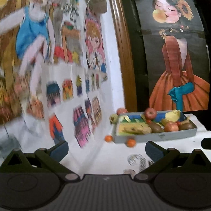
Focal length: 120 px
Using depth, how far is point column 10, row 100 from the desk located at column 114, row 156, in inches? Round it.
14in.
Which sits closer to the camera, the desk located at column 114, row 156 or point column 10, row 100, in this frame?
Point column 10, row 100.
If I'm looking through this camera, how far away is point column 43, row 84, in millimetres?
202mm.
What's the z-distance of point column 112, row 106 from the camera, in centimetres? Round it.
74cm.
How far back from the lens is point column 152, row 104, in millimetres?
937mm.
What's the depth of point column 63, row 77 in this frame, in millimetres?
260mm.
